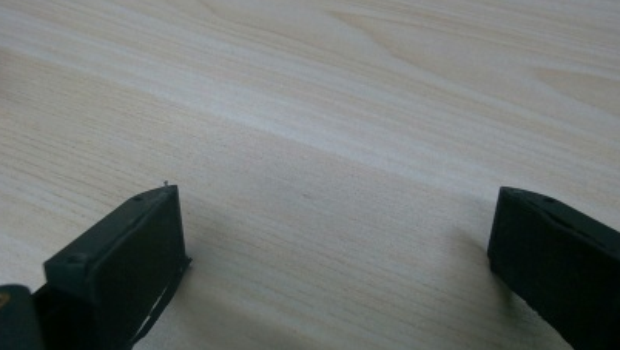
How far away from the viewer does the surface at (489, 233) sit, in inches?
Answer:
It's about 4.1 in away.
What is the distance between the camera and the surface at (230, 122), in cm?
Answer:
That's 12.2 cm.
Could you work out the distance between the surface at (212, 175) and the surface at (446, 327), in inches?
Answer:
Looks like 3.3 in.
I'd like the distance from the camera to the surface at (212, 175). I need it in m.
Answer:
0.112 m or so.
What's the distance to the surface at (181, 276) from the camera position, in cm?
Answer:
I'd say 9.6 cm.
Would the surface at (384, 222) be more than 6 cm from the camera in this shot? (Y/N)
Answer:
Y
